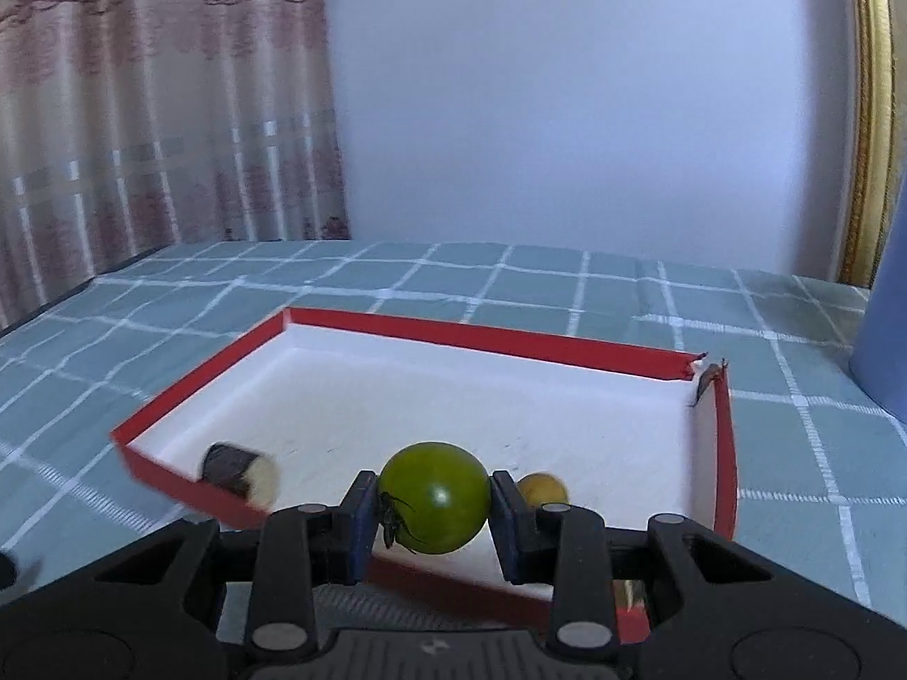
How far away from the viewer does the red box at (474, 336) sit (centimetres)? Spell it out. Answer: thirty-five centimetres
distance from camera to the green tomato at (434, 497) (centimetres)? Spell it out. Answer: twelve centimetres
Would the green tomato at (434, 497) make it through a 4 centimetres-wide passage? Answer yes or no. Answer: yes
